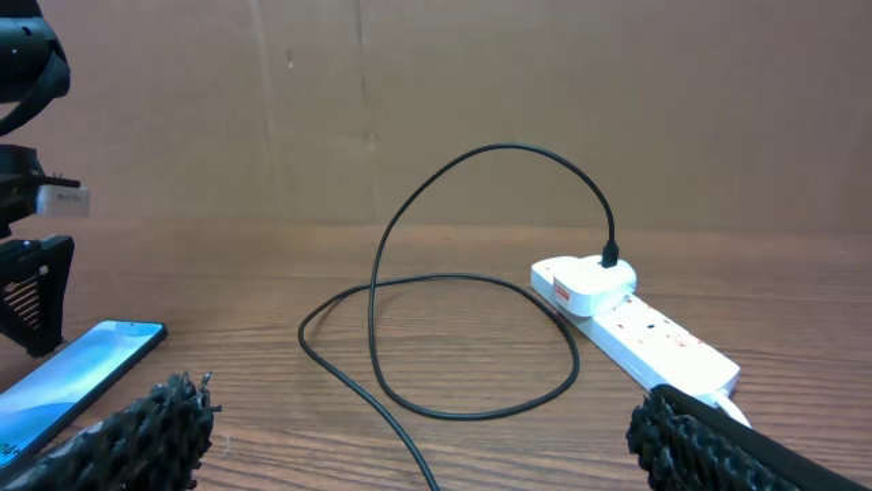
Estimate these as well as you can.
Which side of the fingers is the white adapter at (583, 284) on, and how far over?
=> right 129 mm
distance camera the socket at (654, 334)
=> around 354 mm
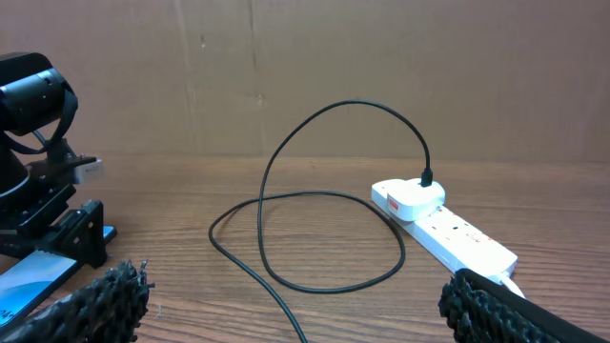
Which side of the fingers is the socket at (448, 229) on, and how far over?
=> right 171 mm
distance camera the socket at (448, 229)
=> around 362 mm
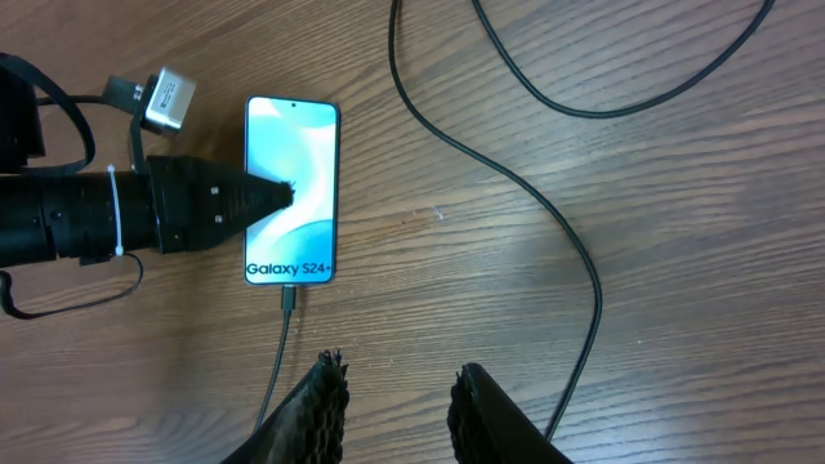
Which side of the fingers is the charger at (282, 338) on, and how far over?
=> left 121 mm
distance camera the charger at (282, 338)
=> around 397 mm
